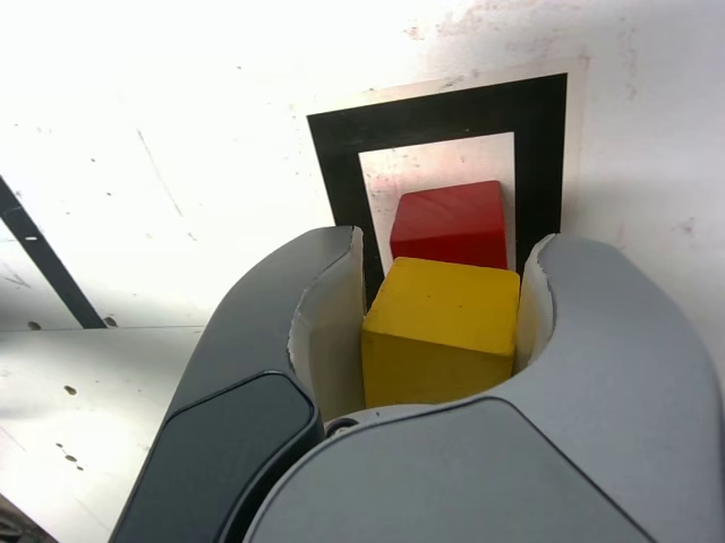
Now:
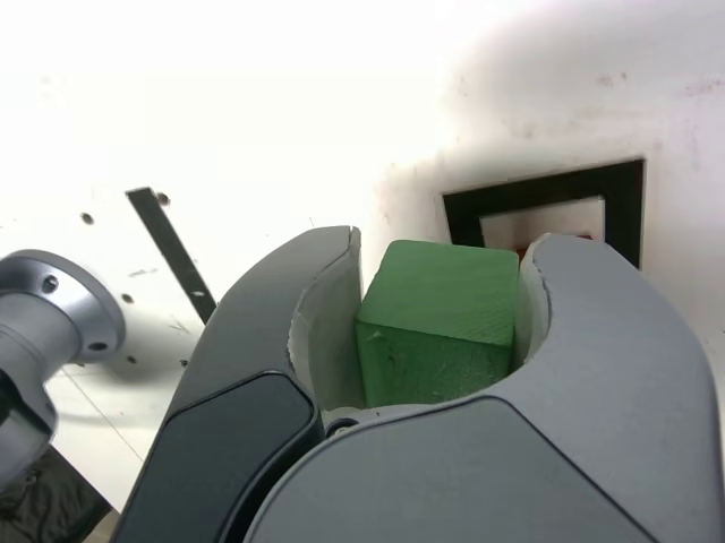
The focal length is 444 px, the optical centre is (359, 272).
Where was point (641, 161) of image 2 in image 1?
[562, 79]
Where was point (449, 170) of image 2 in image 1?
[313, 80]
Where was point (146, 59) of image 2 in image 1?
out of view
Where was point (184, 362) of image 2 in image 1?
[31, 324]
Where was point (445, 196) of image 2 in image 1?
[312, 118]
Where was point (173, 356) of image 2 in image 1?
[18, 316]
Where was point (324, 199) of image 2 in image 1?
[161, 117]
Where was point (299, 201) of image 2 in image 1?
[130, 118]
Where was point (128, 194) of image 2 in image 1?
out of view
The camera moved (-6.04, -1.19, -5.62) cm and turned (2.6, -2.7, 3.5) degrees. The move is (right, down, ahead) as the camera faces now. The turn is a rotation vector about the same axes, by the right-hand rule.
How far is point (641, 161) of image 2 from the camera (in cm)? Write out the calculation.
In image 1: (562, 79)
Lens distortion: small
Corrected for the turn = (562, 79) rotated by (-2.6, 2.7, -3.5) degrees = (572, 86)
Parallax in y = 86 - 161 = -75 px
Pixels from centre = 86 - 272 = -186 px
Depth = (focal length * move down - pixels from centre * move ahead) / parallax = (444 * (-1.19) - (-186) * (-5.62)) / (-75) = (-528.36 - 1045.32) / (-75) = -1573.68 / (-75) = 21.0 cm
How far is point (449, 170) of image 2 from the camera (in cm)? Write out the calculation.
In image 1: (313, 80)
Lens distortion: small
Corrected for the turn = (313, 80) rotated by (-2.6, 2.7, -3.5) degrees = (324, 107)
Parallax in x = 324 - 449 = -125 px
Pixels from centre = 324 - 359 = -35 px
Depth = (focal length * move right - pixels from centre * move ahead) / parallax = (444 * (-6.04) - (-35) * (-5.62)) / (-125) = (-2681.76 - 196.7) / (-125) = -2878.46 / (-125) = 23.0 cm
